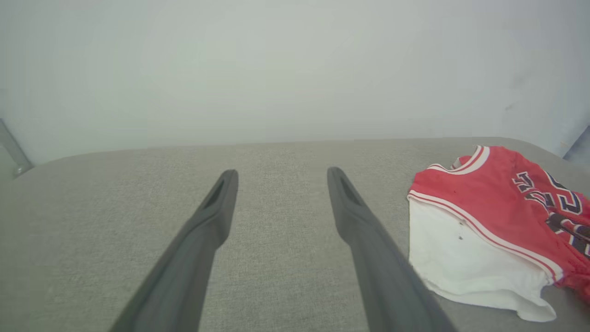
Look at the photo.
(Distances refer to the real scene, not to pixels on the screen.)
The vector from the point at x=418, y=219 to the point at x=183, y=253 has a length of 0.286 meters.
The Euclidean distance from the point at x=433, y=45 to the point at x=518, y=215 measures 0.463 meters.
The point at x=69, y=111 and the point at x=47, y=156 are 0.156 meters apart.
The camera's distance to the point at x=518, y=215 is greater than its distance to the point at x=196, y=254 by 0.195 meters.
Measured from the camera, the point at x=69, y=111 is 0.491 meters away.
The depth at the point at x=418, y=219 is 0.277 meters.
